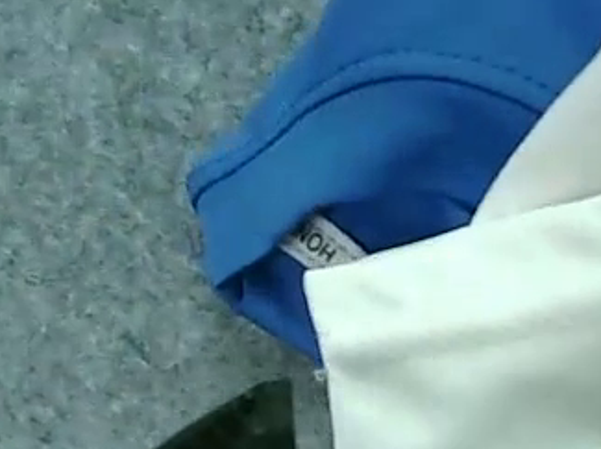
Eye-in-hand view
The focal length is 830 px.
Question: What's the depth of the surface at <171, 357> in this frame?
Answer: Depth: 7.2 in.

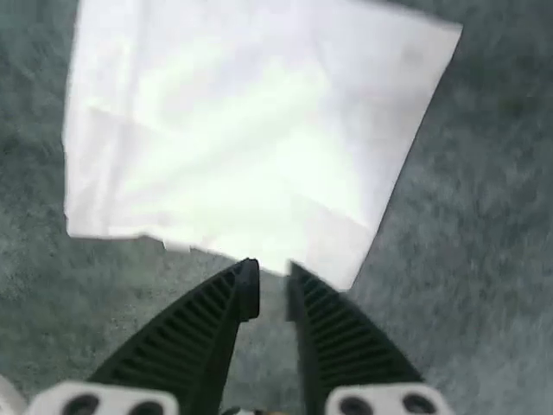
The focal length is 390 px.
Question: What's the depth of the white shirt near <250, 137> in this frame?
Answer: Depth: 8.5 in.

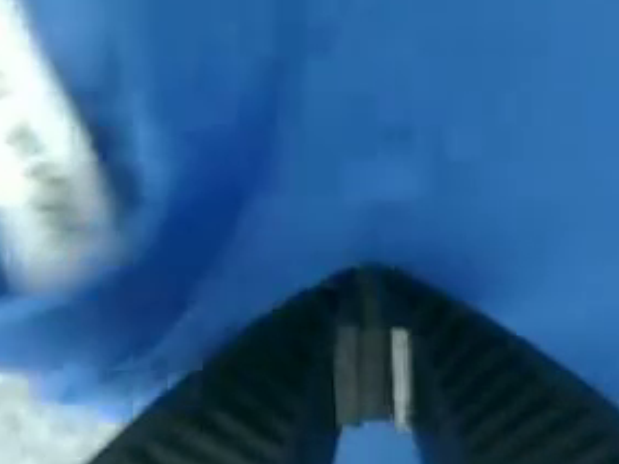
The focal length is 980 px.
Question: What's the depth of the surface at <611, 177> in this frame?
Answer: Depth: 5.0 in.

